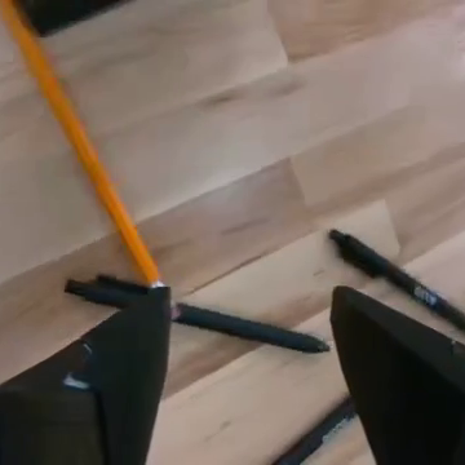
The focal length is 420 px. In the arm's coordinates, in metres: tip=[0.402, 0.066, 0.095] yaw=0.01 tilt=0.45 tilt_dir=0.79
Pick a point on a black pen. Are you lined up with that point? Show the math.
Black pen: pixel (364, 258)
Spot straight below the gripper: (175, 268)
Gap right in the image ≈ 0.109 m
Gap up in the image ≈ 0.002 m
Image right, in the arm's axes = (cos(yaw), sin(yaw)) = (cos(0.01), sin(0.01)) = (1.000, 0.010)
Image up, in the arm's axes = (-sin(yaw), cos(yaw)) = (-0.010, 1.000)
Move = gap right · image right + gap up · image up = 0.109 · (1.000, 0.010) + 0.002 · (-0.010, 1.000) = (0.109, 0.003) m
Target = tip + move = (0.402, 0.066) + (0.109, 0.003) = (0.511, 0.069) m
Length of the move = √(0.109² + 0.003²) = 0.109 m
Lined up (within 0.02 m)? 0.109 ≥ 0.02, so no
